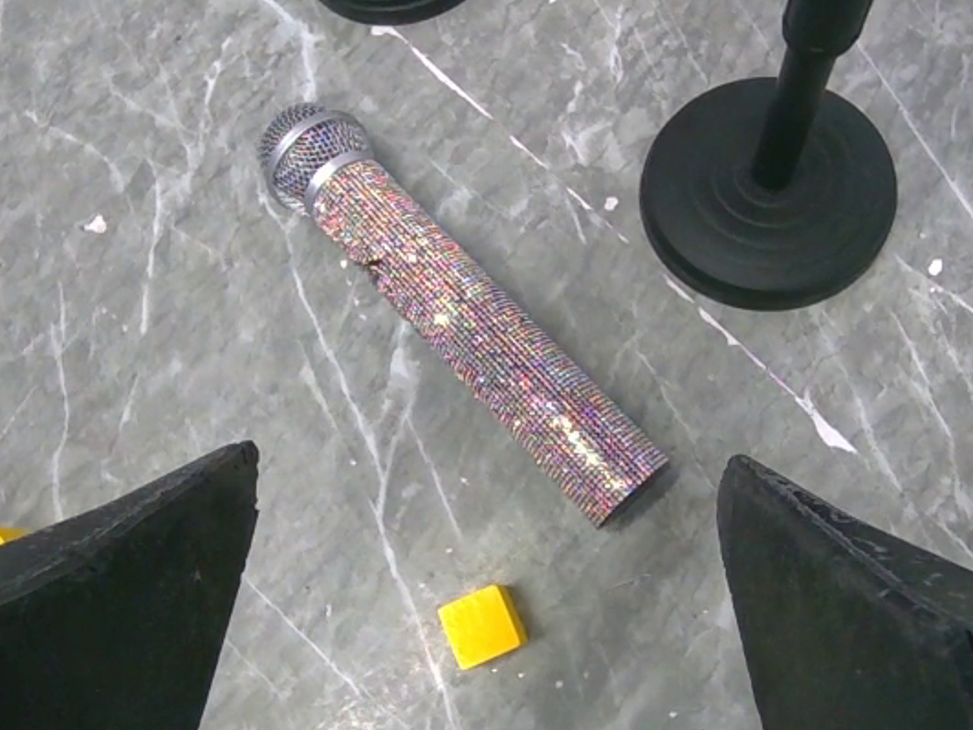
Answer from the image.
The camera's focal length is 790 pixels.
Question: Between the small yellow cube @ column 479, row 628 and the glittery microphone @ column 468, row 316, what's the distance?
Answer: 12 cm

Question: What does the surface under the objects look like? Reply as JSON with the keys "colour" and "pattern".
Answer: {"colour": "grey", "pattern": "marble-like with white veins"}

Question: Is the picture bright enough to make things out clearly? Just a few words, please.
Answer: Yes, it's well lit

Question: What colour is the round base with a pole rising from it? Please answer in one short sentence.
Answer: The round base is black.

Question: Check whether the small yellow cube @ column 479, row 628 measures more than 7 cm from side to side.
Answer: no

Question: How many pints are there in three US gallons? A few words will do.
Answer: 24 US pints

